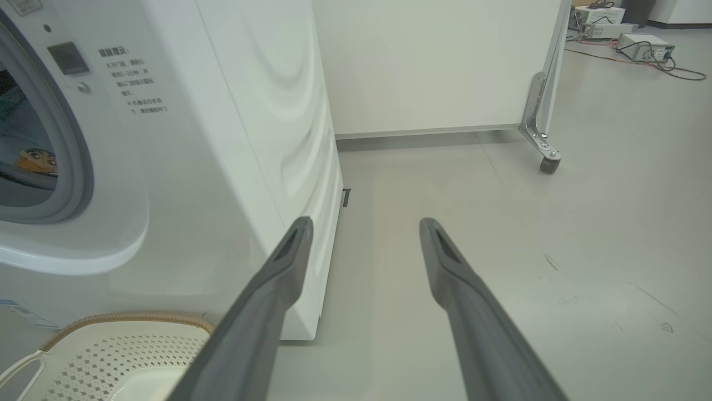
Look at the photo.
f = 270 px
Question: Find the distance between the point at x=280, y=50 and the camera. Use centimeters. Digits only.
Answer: 34.8

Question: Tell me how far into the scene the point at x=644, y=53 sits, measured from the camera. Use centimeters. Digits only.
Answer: 140.8

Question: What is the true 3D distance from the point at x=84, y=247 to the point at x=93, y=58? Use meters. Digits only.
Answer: 0.282

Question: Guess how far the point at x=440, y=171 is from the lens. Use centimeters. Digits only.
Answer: 82.4

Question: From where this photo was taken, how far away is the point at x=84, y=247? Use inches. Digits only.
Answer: 13.2

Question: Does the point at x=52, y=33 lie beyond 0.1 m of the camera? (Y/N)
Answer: Y.

